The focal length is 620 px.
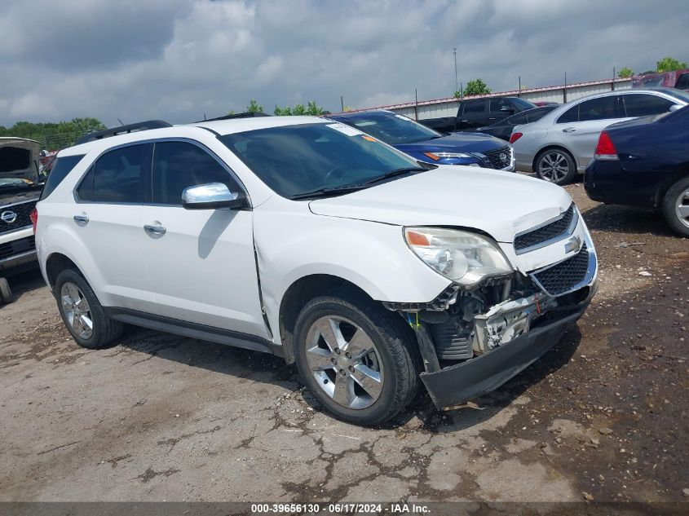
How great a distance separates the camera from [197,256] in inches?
167

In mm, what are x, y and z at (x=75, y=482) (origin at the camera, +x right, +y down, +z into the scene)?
(-1572, 1314, 3637)

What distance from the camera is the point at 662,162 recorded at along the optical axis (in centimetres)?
629

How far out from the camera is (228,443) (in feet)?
12.4

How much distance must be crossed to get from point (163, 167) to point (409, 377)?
250 centimetres

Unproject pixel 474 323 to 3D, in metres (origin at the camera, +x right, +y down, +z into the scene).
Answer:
(0.68, 0.34, 3.23)

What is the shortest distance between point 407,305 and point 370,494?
3.14 ft

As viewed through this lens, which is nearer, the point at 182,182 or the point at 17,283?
the point at 182,182

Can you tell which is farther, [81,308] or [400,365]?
[81,308]

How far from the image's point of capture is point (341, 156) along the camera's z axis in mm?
4500

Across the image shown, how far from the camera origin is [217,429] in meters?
3.98

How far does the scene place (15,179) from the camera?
965 centimetres

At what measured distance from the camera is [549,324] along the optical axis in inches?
136

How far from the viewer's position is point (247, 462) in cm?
354

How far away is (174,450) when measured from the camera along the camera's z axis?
381 centimetres

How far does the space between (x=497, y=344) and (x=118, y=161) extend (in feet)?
11.2

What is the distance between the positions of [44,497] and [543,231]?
3224 mm

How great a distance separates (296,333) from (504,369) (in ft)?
4.07

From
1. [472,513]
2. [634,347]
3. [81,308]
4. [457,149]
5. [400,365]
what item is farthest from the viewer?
[457,149]

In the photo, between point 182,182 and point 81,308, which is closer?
point 182,182

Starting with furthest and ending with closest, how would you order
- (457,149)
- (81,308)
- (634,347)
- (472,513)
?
(457,149), (81,308), (634,347), (472,513)

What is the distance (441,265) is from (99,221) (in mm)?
3118

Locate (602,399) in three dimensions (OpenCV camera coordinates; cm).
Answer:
(149, 82, 361)
